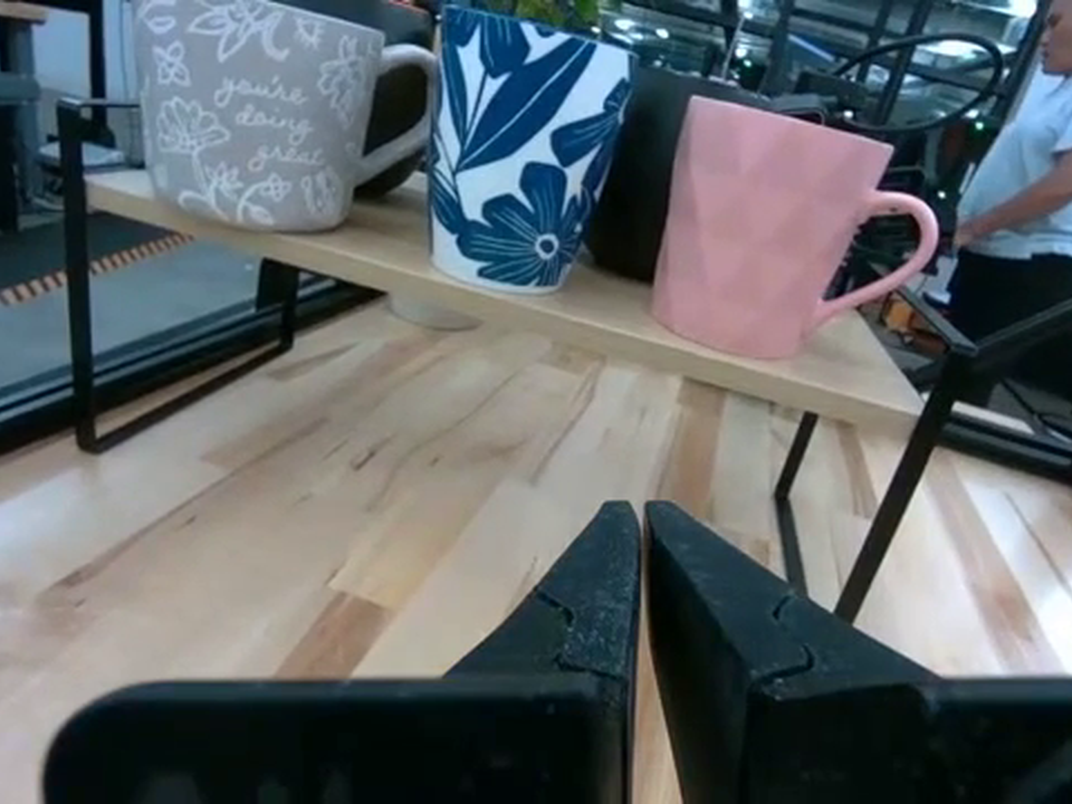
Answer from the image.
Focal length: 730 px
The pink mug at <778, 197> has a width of 12.2 centimeters.
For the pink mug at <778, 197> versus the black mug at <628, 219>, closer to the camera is the pink mug.
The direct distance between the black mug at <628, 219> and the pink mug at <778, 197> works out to 12.3 centimeters.
